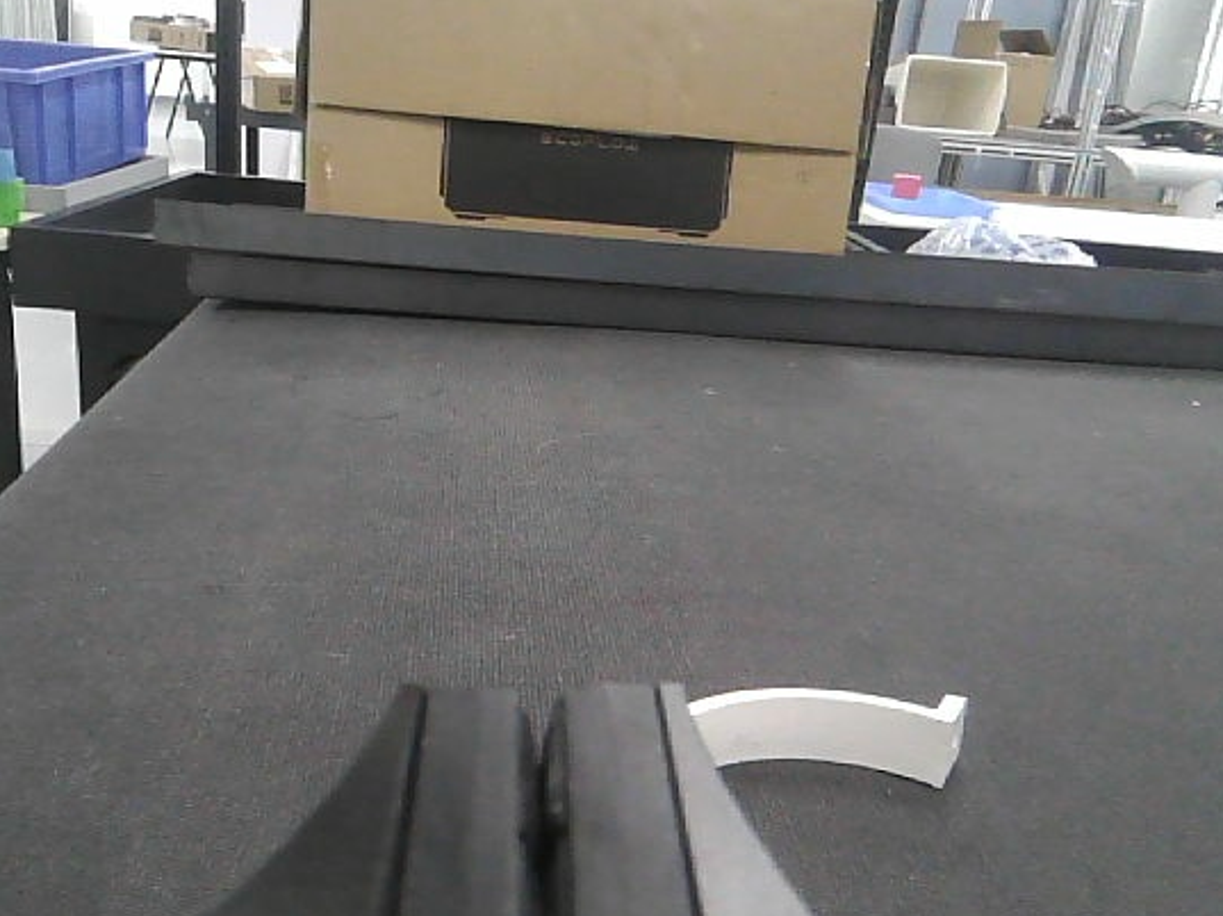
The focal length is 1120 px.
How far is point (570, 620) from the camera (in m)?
0.480
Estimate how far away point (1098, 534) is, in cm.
61.9
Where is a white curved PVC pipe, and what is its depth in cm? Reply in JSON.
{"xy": [775, 723], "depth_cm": 39.2}
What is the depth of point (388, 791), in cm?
9.2
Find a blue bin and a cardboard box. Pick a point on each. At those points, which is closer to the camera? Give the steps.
Blue bin: pixel (60, 103), depth ≈ 148.1 cm
Cardboard box: pixel (511, 92), depth ≈ 91.8 cm
Depths: 91.8 < 148.1
Closer to the camera: cardboard box
